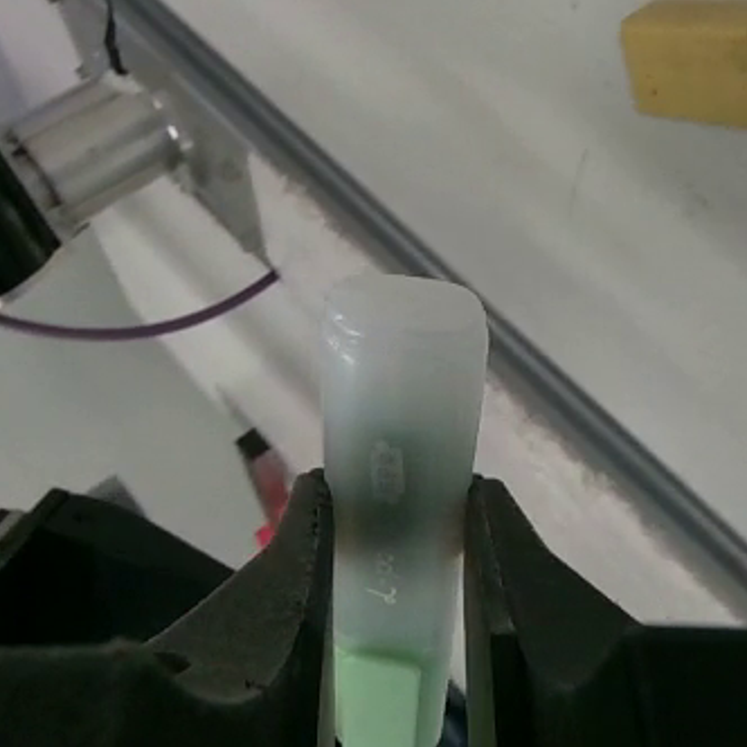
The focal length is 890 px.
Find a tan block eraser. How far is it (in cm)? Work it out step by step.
Pixel: (707, 61)
Edge pixels: (707, 121), (710, 0)
Size in the image = sqrt((710 - 707)^2 + (121 - 0)^2) = 121 px
Physical size ≈ 2.3 cm
Depth = focal length * physical size / size in the image = 890 * 2.3 / 121 = 16.9 cm
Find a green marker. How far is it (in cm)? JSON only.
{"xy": [408, 338], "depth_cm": 11.9}
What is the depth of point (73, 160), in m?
0.464
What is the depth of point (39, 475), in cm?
232.0
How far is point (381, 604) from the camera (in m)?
0.146
